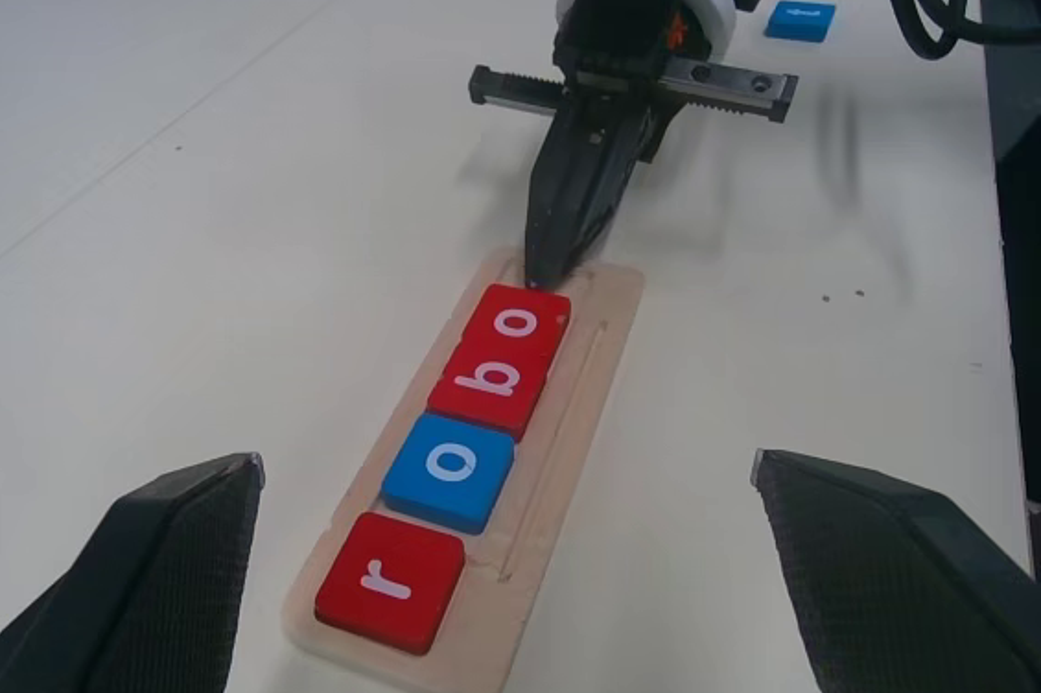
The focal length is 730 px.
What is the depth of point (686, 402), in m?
0.227
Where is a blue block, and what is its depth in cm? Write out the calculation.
Pixel: (802, 19)
Edge pixels: (769, 17), (831, 24)
Span in the image = √((831 − 769)² + (24 − 17)²) = 62 px
True span ≈ 3.2 cm
Depth = focal length × true span ÷ span in the image = 730 × 3.2 ÷ 62 = 37.7 cm
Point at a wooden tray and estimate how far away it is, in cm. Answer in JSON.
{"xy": [572, 448], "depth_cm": 21.5}
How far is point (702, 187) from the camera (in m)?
0.303
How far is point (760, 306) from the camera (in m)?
0.253
